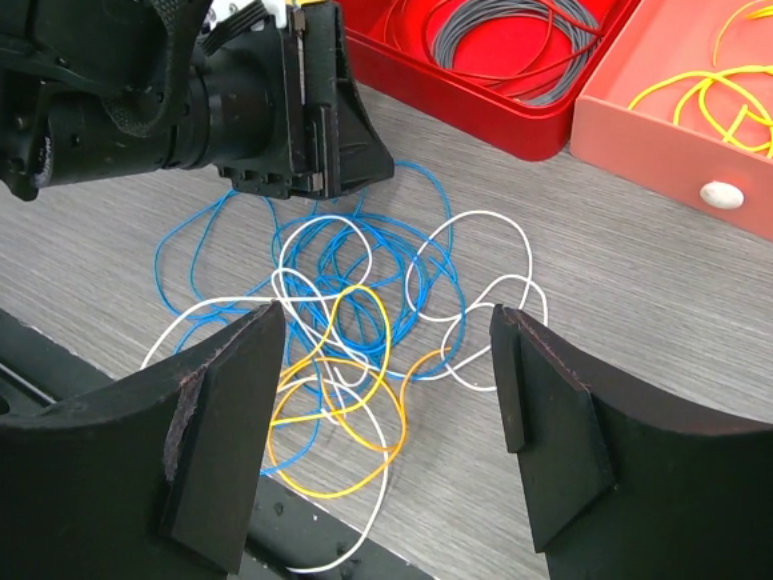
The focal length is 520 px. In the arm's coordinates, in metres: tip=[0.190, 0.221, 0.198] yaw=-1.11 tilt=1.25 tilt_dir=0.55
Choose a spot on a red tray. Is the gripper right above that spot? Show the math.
Red tray: at (497, 50)
Spot straight below the gripper: (465, 396)
Error right in the picture: about 0.034 m
Error up in the picture: about 0.249 m
Picture right, in the arm's axes = (cos(yaw), sin(yaw)) = (cos(-1.11), sin(-1.11)) = (0.445, -0.896)
Picture up, in the arm's axes = (-sin(yaw), cos(yaw)) = (0.896, 0.445)
Move = error right * picture right + error up * picture up = 0.034 * (0.445, -0.896) + 0.249 * (0.896, 0.445) = (0.238, 0.080) m
Goal = tip + move = (0.190, 0.221) + (0.238, 0.080) = (0.428, 0.301) m
Length of the move = sqrt(0.238^2 + 0.080^2) = 0.251 m
Lined up (within 0.02 m)? 0.251 >= 0.02, so no
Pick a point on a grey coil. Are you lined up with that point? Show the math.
Grey coil: at (489, 6)
Spot straight below the gripper: (465, 396)
Error right in the picture: about 0.031 m
Error up in the picture: about 0.284 m
Picture right, in the arm's axes = (cos(yaw), sin(yaw)) = (cos(-1.11), sin(-1.11)) = (0.445, -0.896)
Picture up, in the arm's axes = (-sin(yaw), cos(yaw)) = (0.896, 0.445)
Move = error right * picture right + error up * picture up = 0.031 * (0.445, -0.896) + 0.284 * (0.896, 0.445) = (0.268, 0.099) m
Goal = tip + move = (0.190, 0.221) + (0.268, 0.099) = (0.458, 0.320) m
Length of the move = sqrt(0.268^2 + 0.099^2) = 0.286 m
Lined up (within 0.02 m)? 0.286 >= 0.02, so no
